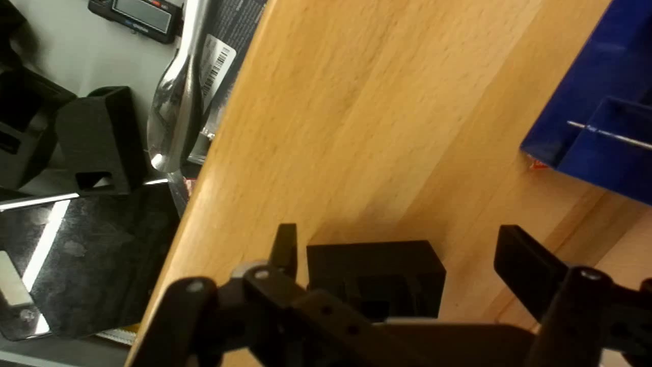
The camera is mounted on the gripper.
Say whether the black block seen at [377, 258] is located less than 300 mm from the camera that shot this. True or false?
true
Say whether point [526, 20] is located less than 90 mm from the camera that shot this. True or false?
false
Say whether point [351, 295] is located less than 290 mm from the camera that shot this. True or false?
true
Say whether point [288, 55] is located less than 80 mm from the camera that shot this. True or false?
false
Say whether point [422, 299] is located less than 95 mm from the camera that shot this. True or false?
false
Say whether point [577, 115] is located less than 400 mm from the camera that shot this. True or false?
true
